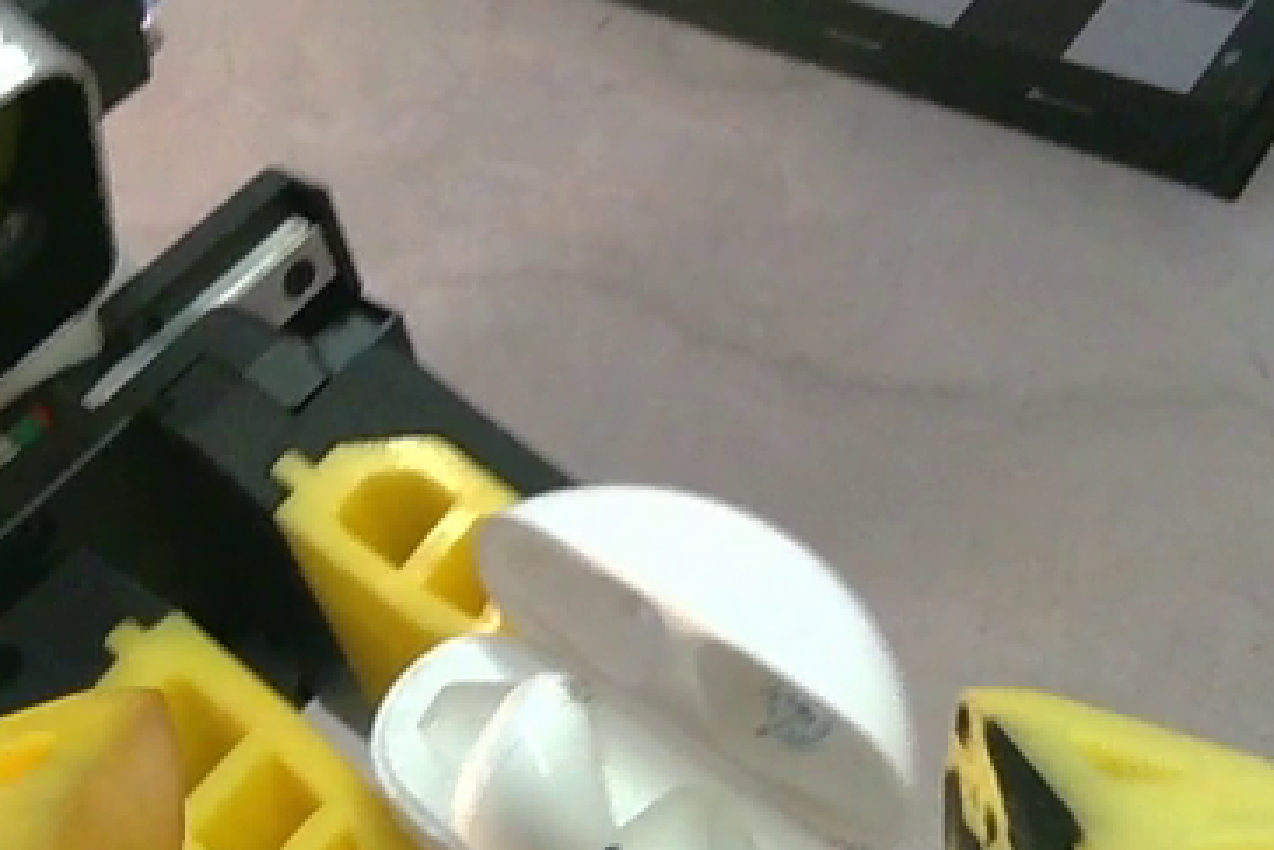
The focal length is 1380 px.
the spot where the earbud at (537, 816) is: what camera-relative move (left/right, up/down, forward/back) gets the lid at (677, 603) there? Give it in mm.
Left by 12 mm, down by 17 mm, back by 6 mm.
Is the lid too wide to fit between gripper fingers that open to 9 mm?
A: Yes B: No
A
